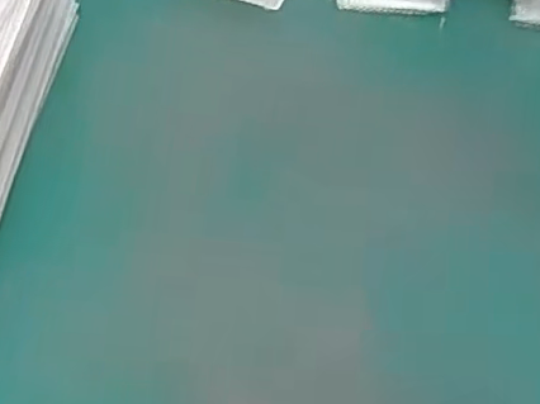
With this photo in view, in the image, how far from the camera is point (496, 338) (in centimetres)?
62.8

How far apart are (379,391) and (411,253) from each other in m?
0.119

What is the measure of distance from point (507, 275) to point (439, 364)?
93 mm

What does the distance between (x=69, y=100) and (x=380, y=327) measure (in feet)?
1.074

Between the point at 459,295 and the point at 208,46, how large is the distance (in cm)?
31.1

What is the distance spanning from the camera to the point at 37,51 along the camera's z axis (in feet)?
2.101

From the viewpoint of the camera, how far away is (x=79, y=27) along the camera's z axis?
68.6 centimetres

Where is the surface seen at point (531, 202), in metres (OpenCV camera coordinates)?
(0.213, -0.001, 0.621)

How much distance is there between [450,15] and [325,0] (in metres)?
0.116

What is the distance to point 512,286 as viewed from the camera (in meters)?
0.624

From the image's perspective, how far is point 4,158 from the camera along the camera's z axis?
1.976ft

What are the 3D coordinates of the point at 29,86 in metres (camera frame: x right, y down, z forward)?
(-0.196, -0.095, 0.632)

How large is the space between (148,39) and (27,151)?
0.151 m

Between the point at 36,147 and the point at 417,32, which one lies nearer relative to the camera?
the point at 36,147

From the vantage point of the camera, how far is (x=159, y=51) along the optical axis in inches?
27.06

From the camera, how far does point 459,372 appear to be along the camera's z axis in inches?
25.20

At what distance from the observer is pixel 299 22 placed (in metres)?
0.699

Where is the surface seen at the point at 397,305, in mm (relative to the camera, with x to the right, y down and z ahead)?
(110, 88, 669)

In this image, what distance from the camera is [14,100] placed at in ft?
2.003
